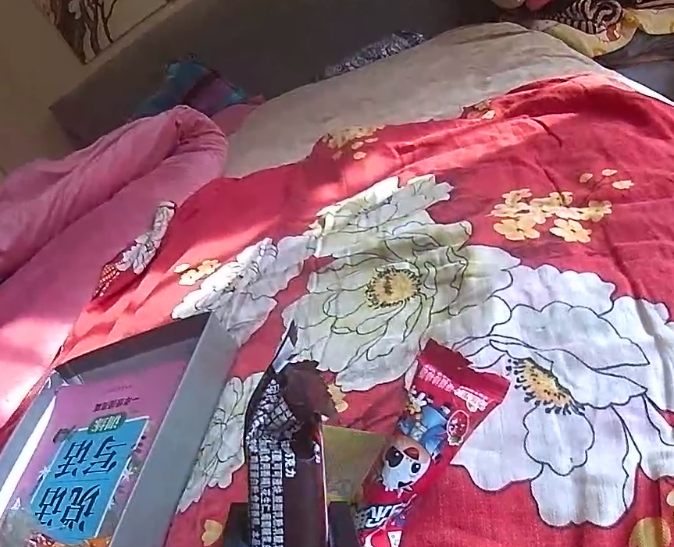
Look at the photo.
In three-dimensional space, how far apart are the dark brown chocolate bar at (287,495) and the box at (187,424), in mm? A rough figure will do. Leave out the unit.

219

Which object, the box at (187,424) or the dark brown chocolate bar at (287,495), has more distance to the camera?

box

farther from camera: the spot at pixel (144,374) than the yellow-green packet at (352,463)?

yes

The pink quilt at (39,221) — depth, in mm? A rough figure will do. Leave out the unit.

790

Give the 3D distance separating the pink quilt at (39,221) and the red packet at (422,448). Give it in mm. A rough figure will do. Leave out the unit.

879

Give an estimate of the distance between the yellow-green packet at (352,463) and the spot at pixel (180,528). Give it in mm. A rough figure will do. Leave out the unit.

122

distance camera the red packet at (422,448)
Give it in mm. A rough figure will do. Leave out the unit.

166

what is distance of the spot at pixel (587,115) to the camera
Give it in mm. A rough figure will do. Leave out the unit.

448

